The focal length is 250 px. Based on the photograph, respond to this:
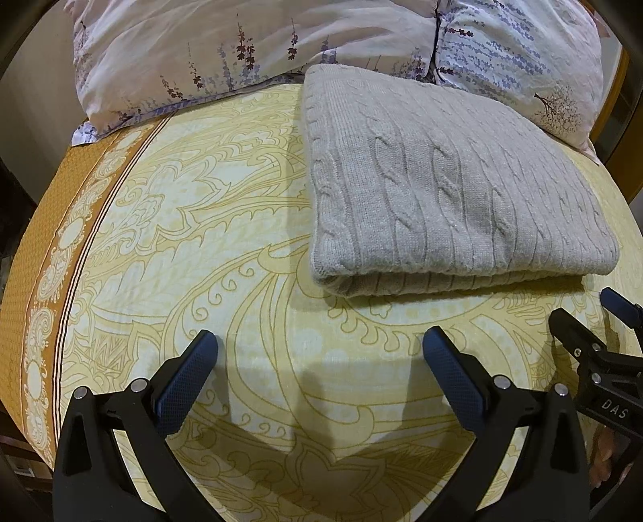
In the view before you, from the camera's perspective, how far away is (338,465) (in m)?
0.081

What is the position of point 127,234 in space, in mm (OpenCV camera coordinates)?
(-142, -20, 142)

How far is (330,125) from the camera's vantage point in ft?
0.360

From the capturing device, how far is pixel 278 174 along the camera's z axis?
15.5 centimetres

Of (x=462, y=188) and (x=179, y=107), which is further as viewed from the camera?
(x=179, y=107)

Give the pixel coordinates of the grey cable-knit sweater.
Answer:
(442, 193)

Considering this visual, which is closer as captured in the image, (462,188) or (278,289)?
(462,188)

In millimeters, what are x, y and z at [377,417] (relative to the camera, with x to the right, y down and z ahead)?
(25, 68, 91)

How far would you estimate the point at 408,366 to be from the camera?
0.101 meters

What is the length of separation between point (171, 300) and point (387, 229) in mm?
113

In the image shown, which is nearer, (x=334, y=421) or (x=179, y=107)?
(x=334, y=421)

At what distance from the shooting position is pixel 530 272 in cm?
10.5

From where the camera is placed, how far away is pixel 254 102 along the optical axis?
0.214m

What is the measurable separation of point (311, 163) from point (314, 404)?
10.7cm

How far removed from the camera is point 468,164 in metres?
0.094

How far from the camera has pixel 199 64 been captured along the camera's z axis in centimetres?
17.9

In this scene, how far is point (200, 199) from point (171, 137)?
0.416 ft
